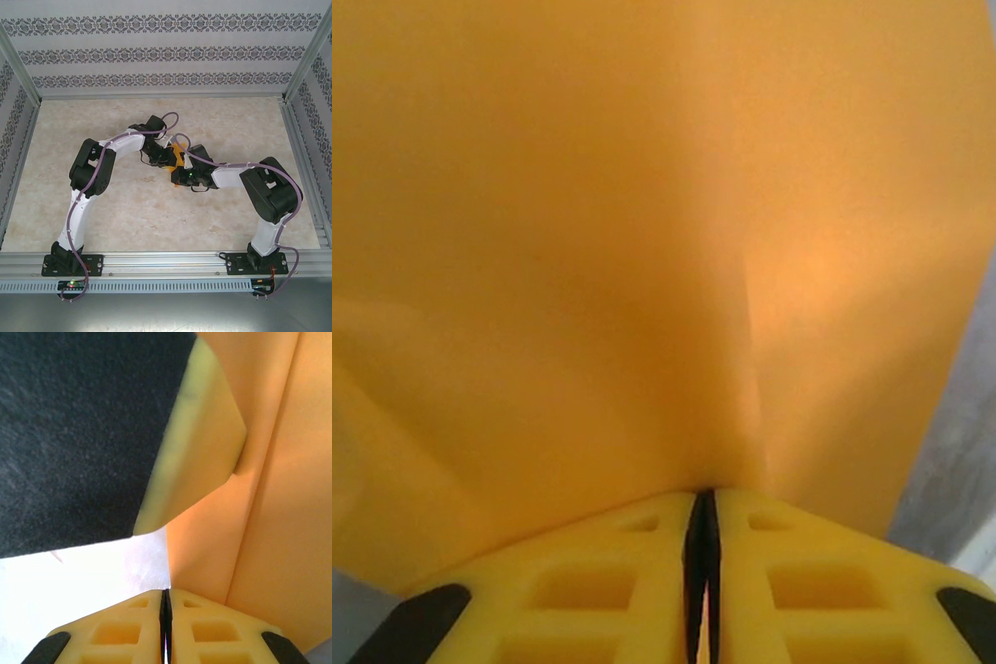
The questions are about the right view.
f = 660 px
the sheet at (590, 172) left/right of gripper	left
